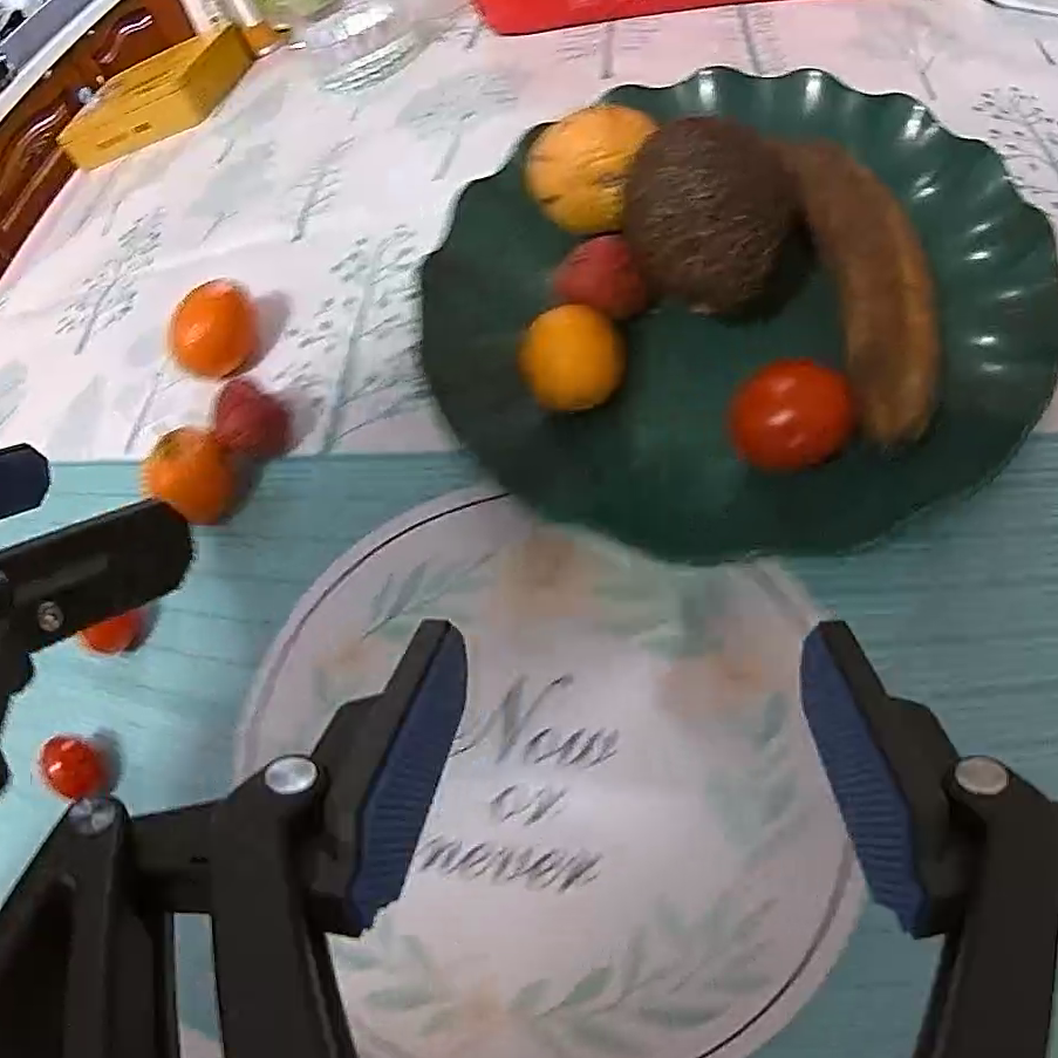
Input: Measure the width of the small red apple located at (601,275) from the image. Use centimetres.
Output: Maybe 3.0 centimetres.
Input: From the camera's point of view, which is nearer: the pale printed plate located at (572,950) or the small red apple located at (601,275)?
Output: It's the pale printed plate.
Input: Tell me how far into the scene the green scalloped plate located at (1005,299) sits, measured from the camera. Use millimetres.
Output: It's about 224 millimetres away.
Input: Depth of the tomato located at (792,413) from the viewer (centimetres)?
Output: Looks like 20.4 centimetres.
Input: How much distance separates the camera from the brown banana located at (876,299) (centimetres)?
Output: 21.3 centimetres from the camera.
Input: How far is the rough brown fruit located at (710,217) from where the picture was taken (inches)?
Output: That's 8.6 inches.
